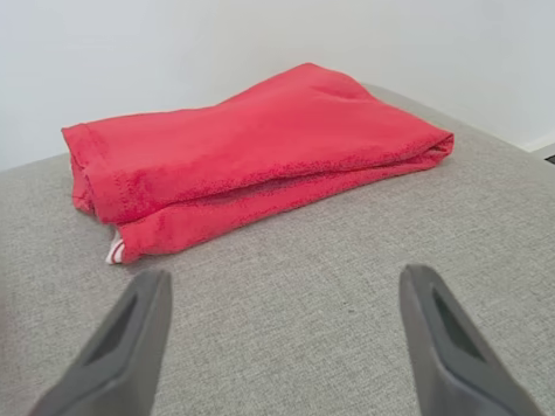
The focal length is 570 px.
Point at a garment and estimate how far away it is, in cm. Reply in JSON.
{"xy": [193, 171], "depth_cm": 29.4}
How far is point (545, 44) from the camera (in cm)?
79.2
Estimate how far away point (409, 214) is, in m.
0.307
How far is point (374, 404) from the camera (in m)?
0.214
